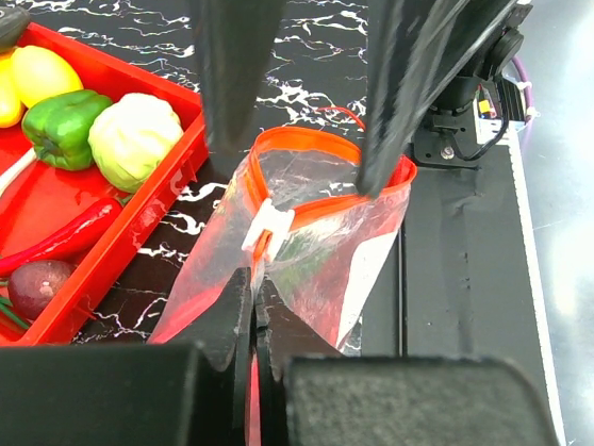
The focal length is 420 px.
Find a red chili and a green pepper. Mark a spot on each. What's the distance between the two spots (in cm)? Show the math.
Red chili: at (81, 234), depth: about 40.4 cm
Green pepper: at (58, 125), depth: about 41.3 cm
Gap in the image plane: about 11.3 cm
Depth gap = 41.3 - 40.4 = 0.9 cm
Straight-line distance = sqrt(gap in the image plane^2 + depth gap^2) = sqrt(11.3^2 + 0.9^2) = 11.3 cm
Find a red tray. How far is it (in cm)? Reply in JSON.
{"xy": [45, 197], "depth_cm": 46.3}
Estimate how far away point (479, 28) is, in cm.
10.9
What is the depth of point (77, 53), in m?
0.456
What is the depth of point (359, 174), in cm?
10.5
